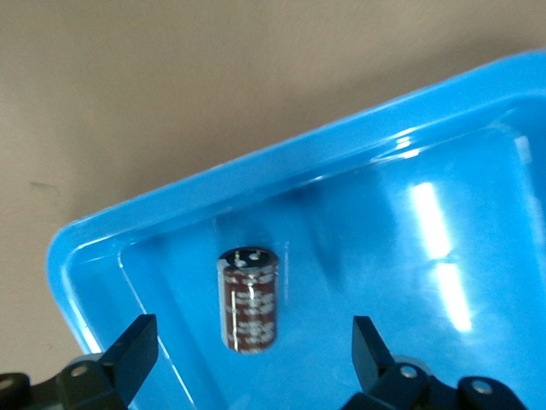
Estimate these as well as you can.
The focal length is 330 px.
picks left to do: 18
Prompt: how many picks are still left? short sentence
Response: There are 18 picks left.

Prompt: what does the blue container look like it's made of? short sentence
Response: It looks like it's made of shiny plastic.

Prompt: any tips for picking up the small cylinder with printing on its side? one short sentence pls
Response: Grip it gently around its sides so the sleeve doesn't get dented or scratched.

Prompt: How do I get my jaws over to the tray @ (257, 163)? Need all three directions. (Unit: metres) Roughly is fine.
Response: The move is 0.00 meters right, 0.08 meters up and 0.02 meters back.

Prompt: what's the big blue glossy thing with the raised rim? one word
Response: Tray

